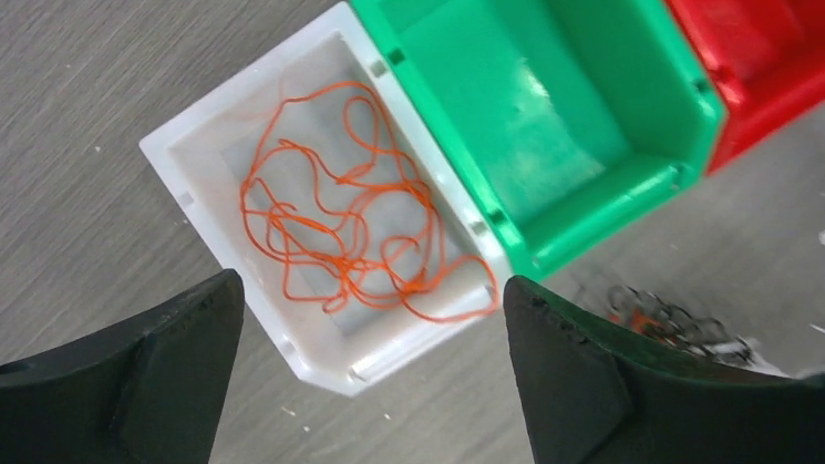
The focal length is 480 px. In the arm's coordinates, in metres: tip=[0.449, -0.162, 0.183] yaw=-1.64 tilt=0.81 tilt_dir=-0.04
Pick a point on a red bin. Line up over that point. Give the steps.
Red bin: pixel (760, 4)
Spot straight below the gripper: (382, 235)
Offset right in the image ≈ 0.230 m
Offset up in the image ≈ 0.142 m
Image right, in the arm's axes = (cos(yaw), sin(yaw)) = (cos(-1.64), sin(-1.64)) = (-0.069, -0.998)
Image up, in the arm's axes = (-sin(yaw), cos(yaw)) = (0.998, -0.069)
Move = offset right × image right + offset up × image up = 0.230 × (-0.069, -0.998) + 0.142 × (0.998, -0.069) = (0.126, -0.239) m
Target = tip + move = (0.449, -0.162) + (0.126, -0.239) = (0.575, -0.401) m
Length of the move = √(0.126² + (-0.239)²) = 0.270 m
Lined up before the move (within 0.02 m)? 0.270 ≥ 0.02, so no
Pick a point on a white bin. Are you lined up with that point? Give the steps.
White bin: pixel (346, 348)
Spot straight below the gripper: (382, 235)
Offset right in the image ≈ -0.021 m
Offset up in the image ≈ -0.066 m
Image right, in the arm's axes = (cos(yaw), sin(yaw)) = (cos(-1.64), sin(-1.64)) = (-0.069, -0.998)
Image up, in the arm's axes = (-sin(yaw), cos(yaw)) = (0.998, -0.069)
Move = offset right × image right + offset up × image up = -0.021 × (-0.069, -0.998) + (-0.066) × (0.998, -0.069) = (-0.064, 0.026) m
Target = tip + move = (0.449, -0.162) + (-0.064, 0.026) = (0.385, -0.136) m
Length of the move = √((-0.064)² + 0.026²) = 0.069 m
Lined up (within 0.02 m)? 0.069 ≥ 0.02, so no
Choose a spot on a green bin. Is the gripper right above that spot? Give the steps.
Green bin: pixel (534, 48)
Spot straight below the gripper: (382, 235)
Offset right in the image ≈ 0.094 m
Offset up in the image ≈ 0.117 m
Image right, in the arm's axes = (cos(yaw), sin(yaw)) = (cos(-1.64), sin(-1.64)) = (-0.069, -0.998)
Image up, in the arm's axes = (-sin(yaw), cos(yaw)) = (0.998, -0.069)
Move = offset right × image right + offset up × image up = 0.094 × (-0.069, -0.998) + 0.117 × (0.998, -0.069) = (0.110, -0.102) m
Target = tip + move = (0.449, -0.162) + (0.110, -0.102) = (0.559, -0.264) m
Length of the move = √(0.110² + (-0.102)²) = 0.150 m
Lined up (within 0.02 m)? 0.150 ≥ 0.02, so no
